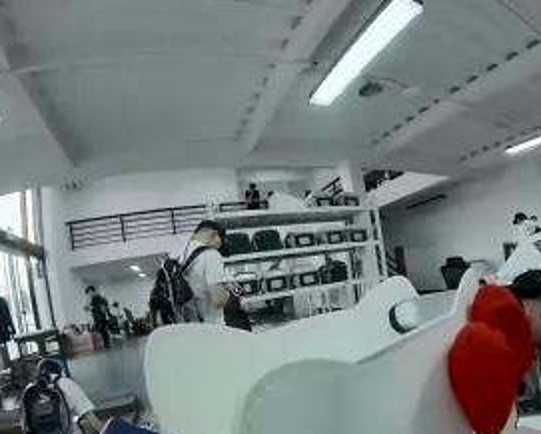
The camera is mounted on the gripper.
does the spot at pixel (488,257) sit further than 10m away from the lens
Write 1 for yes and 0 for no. 0
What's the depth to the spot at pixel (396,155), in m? ~4.84m
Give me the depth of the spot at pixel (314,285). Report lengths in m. ~3.42m
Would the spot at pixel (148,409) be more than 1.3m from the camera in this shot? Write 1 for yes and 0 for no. 1
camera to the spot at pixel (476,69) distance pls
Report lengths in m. ~2.78m
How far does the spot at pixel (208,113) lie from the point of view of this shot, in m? ~3.33m
